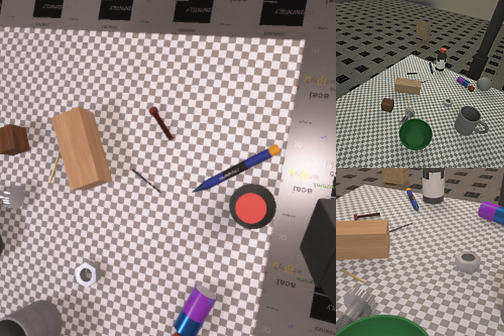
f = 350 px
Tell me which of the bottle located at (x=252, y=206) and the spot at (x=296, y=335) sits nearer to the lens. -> bottle located at (x=252, y=206)
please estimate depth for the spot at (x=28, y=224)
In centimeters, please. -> 57
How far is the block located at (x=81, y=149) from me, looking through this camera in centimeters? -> 50
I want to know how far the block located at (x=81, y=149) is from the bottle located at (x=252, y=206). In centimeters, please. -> 26
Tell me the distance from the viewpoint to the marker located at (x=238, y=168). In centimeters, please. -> 47
